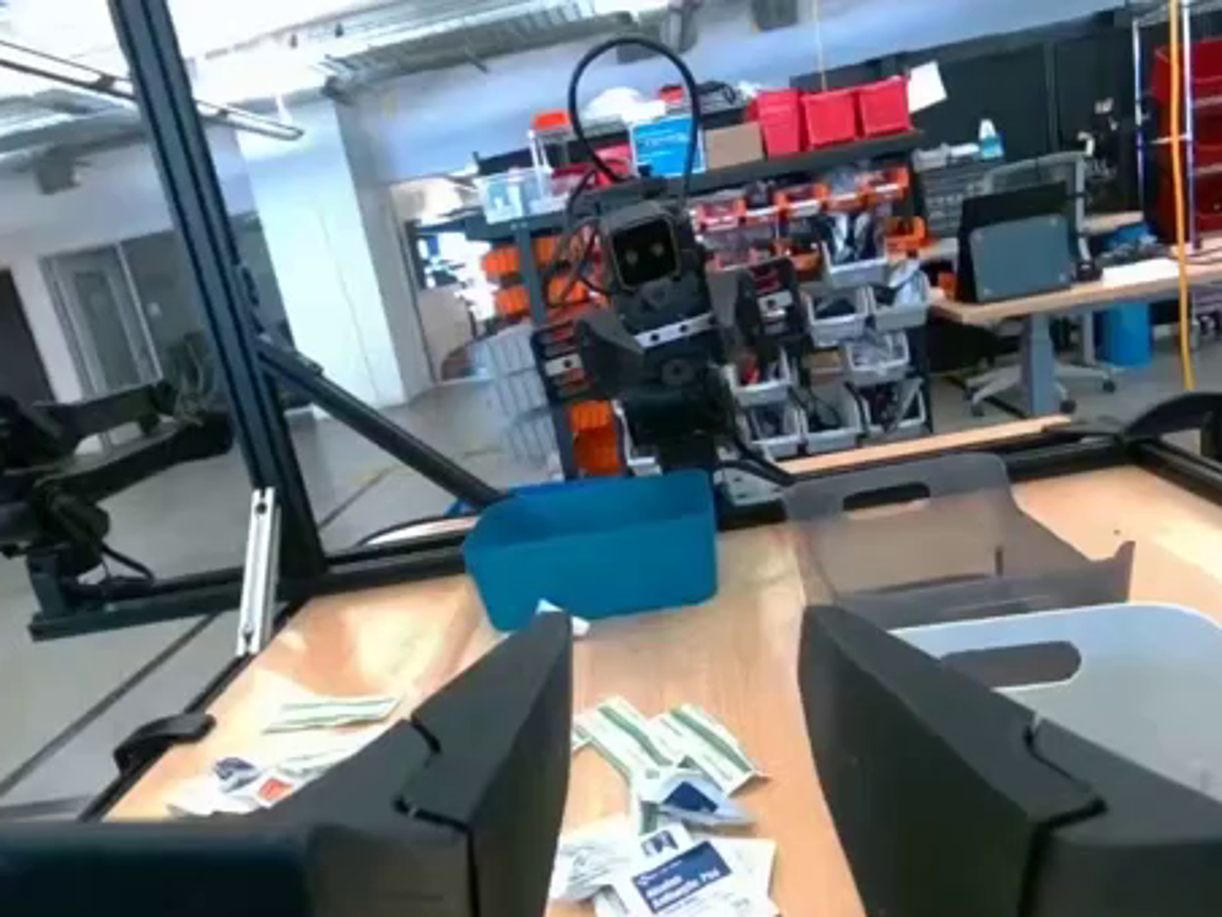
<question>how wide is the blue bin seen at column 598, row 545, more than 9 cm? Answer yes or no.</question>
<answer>Yes</answer>
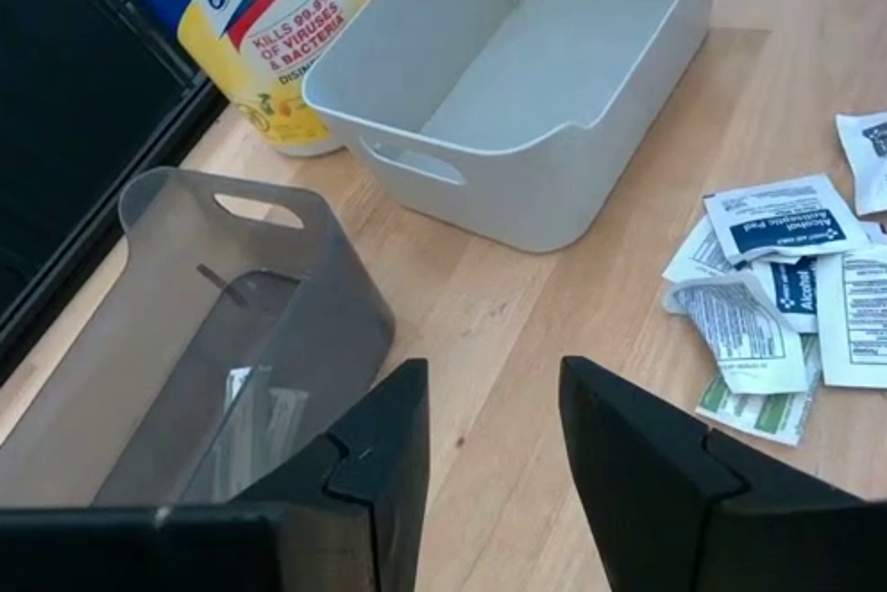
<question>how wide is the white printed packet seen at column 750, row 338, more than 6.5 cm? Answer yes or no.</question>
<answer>No</answer>
